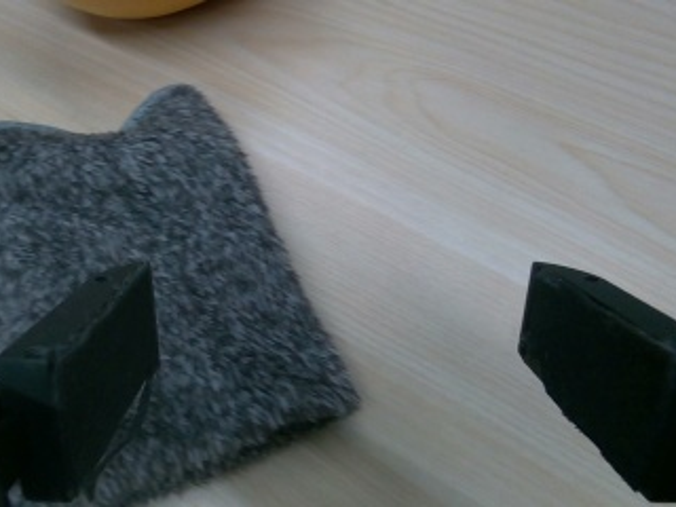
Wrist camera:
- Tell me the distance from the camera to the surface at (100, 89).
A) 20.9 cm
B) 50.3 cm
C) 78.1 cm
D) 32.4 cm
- A)
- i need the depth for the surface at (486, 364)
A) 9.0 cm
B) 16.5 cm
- B)
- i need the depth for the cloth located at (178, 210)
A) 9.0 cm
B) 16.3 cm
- B)
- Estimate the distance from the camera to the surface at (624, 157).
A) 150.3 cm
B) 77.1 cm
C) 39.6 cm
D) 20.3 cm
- D)
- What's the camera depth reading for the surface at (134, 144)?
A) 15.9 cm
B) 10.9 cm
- A)
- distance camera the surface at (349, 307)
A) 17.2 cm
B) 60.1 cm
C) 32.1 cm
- A)
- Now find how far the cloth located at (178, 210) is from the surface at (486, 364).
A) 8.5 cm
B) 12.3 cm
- B)
